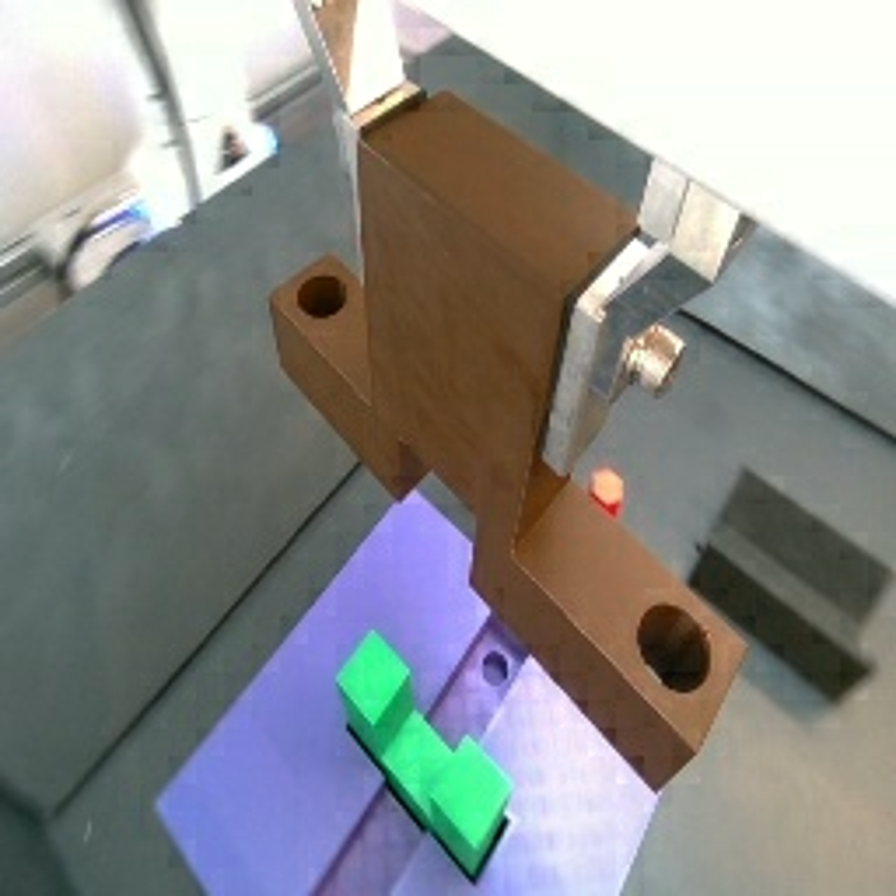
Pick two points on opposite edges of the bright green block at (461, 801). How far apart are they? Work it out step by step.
Physical size ≈ 3.3 cm
Endpoints: (436, 789), (498, 820)
Apparent size = sqrt((498 - 436)^2 + (820 - 789)^2) = 69 px
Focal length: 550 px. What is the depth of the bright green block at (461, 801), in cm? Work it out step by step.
Depth = focal length * physical size / apparent size = 550 * 3.3 / 69 = 26.3 cm
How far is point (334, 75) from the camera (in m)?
0.134
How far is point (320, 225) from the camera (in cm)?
48.1
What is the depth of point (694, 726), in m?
0.146
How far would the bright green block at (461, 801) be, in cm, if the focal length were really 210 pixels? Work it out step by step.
Depth = focal length * physical size / apparent size = 210 * 3.3 / 69 = 10.0 cm
